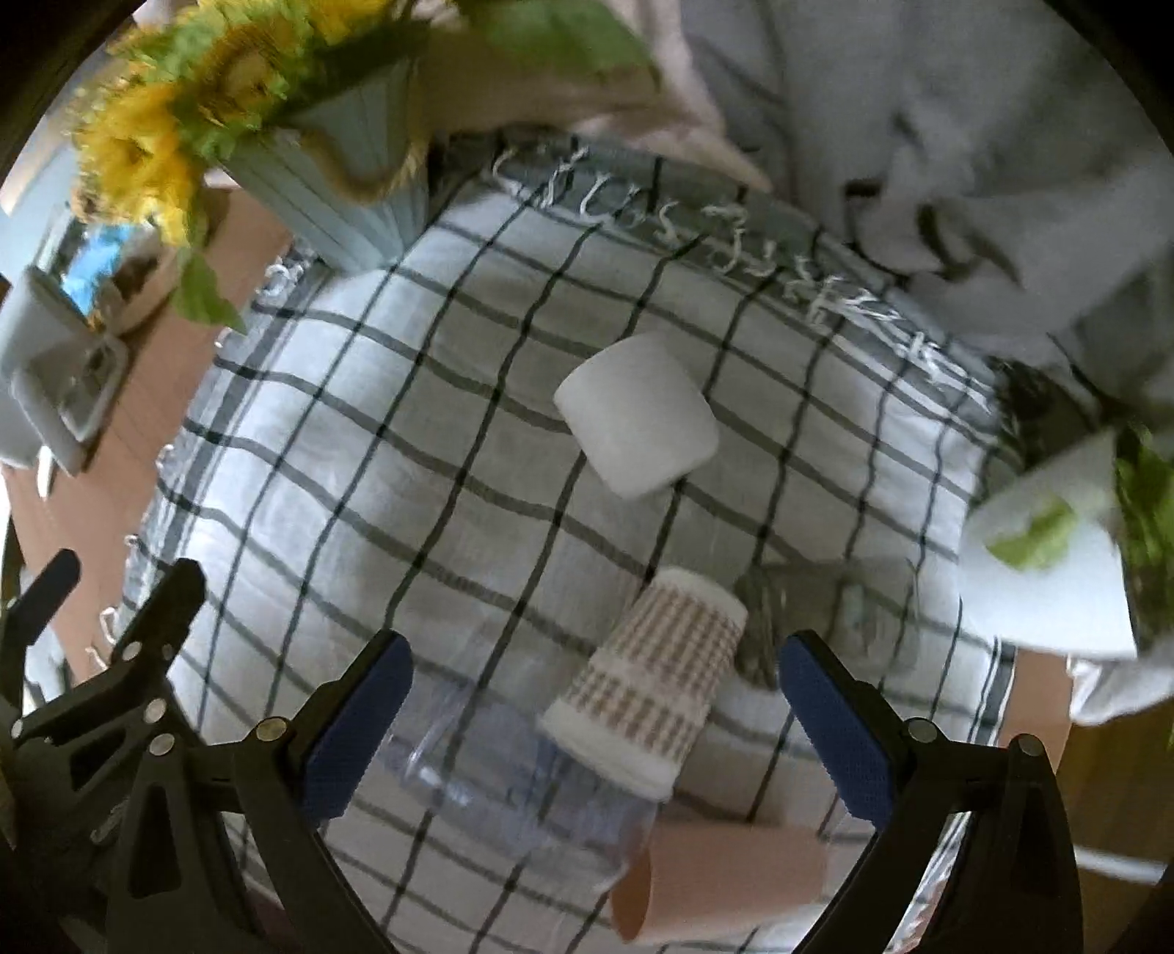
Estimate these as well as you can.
- If you scatter-plot the objects' pixel coordinates on matplotlib's default y-up axes without inverting them, which of the tan cup @ x=720, y=881 or the patterned paper cup @ x=646, y=683 is plotted higher?
A. the patterned paper cup
B. the tan cup
- B
- In image coordinates where y increases downward, which object has the bigger y value: the plain white cup @ x=637, y=412 or the tan cup @ x=720, y=881?
A. the plain white cup
B. the tan cup
- B
- If you index the photo as a matrix with rows counted from the top, does the patterned paper cup @ x=646, y=683 sit in a later row than the plain white cup @ x=637, y=412?
A. no
B. yes
- B
